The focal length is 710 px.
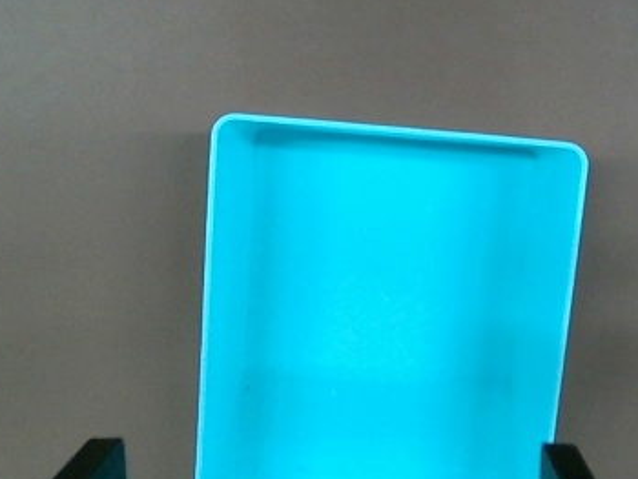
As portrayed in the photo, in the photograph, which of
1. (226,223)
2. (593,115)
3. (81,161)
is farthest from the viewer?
(81,161)

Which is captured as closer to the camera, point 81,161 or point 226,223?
point 226,223

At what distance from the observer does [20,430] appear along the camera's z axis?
566mm

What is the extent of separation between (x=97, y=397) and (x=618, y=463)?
1.309ft

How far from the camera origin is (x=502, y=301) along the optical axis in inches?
20.00

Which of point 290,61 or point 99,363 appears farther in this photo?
point 99,363

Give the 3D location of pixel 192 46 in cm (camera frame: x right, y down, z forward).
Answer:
(-8.8, -13.6, 49.8)

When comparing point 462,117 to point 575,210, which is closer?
point 575,210

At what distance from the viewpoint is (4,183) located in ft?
1.735

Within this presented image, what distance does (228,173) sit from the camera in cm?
42.6

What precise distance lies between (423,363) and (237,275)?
155 millimetres

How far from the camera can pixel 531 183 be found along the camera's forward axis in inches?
19.07

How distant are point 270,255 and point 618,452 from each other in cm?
30.3

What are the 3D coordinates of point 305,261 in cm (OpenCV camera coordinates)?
(-0.9, 1.5, 51.8)

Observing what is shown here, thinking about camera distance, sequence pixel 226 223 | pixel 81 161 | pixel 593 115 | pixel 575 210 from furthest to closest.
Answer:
pixel 81 161, pixel 593 115, pixel 226 223, pixel 575 210

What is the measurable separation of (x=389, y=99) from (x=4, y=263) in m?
0.306

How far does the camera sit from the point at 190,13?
0.494 meters

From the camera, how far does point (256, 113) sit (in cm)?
50.4

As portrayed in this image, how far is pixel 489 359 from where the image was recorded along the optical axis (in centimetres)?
51.9

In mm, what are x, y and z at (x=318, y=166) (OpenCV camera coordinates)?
(0, -52, 501)

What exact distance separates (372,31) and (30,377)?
0.362 meters

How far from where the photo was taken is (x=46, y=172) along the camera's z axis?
524 mm

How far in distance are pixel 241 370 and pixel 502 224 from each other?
21.6 cm
